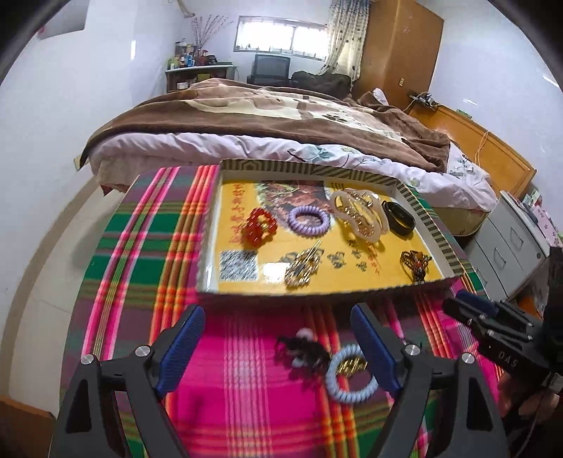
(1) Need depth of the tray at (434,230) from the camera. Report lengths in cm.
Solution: 27.8 centimeters.
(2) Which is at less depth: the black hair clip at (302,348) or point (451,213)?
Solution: The black hair clip at (302,348).
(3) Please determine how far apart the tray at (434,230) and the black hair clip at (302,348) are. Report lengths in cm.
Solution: 27.8 centimeters.
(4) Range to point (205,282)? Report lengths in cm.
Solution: 19.1 centimeters.
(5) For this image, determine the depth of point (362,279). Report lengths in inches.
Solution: 9.0 inches.
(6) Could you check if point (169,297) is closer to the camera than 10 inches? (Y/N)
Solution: Y.
